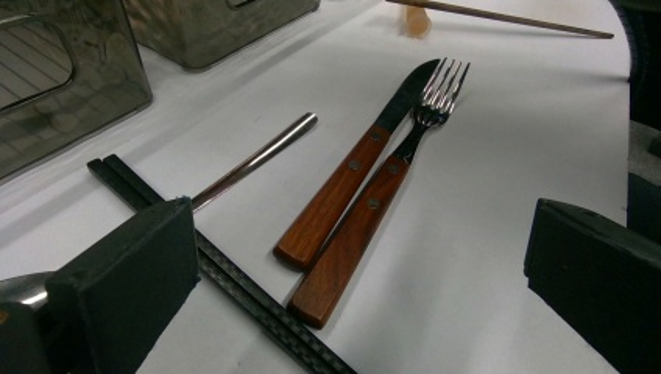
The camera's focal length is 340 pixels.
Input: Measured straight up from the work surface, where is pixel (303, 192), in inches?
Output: 0.0
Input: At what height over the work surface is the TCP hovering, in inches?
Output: 1.8
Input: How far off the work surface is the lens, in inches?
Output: 5.4
